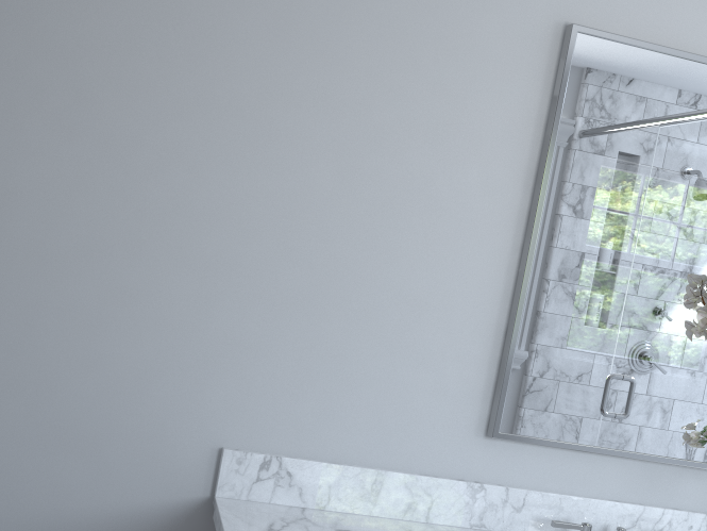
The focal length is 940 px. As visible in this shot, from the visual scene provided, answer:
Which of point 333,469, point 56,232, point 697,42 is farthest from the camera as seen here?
point 697,42

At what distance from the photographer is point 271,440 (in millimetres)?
2122

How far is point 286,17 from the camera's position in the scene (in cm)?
207

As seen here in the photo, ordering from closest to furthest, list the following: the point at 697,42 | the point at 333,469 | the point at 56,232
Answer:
the point at 56,232
the point at 333,469
the point at 697,42

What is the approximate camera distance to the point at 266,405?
2.11m

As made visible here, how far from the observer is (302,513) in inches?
82.1

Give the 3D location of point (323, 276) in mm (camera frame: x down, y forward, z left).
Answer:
(24, 2126, 67)

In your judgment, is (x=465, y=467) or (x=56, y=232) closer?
(x=56, y=232)

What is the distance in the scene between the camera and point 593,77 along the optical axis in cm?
221

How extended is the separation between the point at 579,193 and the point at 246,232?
786 mm

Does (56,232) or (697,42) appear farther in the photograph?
(697,42)

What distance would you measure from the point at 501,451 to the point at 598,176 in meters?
0.69

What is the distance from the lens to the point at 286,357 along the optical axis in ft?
6.95

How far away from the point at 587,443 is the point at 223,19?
4.24ft

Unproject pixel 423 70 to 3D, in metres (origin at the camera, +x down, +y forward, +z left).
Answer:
(-0.44, 2.15, -0.16)

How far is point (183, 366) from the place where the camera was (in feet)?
6.78

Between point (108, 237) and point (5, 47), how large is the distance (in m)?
0.44

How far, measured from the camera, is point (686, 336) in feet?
7.58

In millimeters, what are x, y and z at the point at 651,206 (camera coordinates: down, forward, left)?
(-139, 2267, -708)

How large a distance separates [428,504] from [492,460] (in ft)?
0.62

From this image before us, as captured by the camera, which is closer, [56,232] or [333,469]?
[56,232]

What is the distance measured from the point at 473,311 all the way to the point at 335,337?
33 cm

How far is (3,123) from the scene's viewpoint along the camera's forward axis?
1955mm
